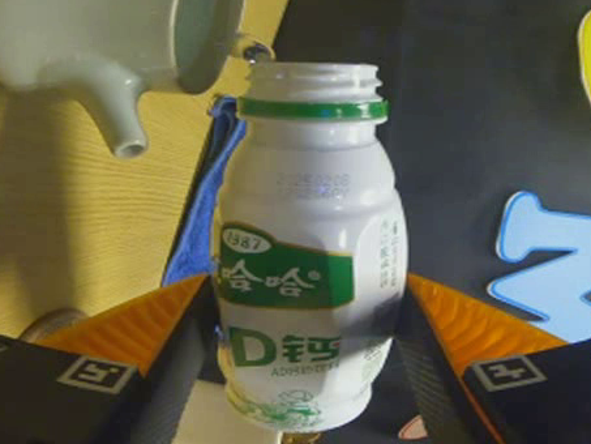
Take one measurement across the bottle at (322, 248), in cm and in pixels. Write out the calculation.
Real size ≈ 5.6 cm
Edges: (212, 245), (407, 251)
Size in the image = √((407 - 212)² + (251 - 245)²) = 195 px
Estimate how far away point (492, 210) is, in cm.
50.6
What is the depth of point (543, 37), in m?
0.529
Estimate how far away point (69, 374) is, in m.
0.072
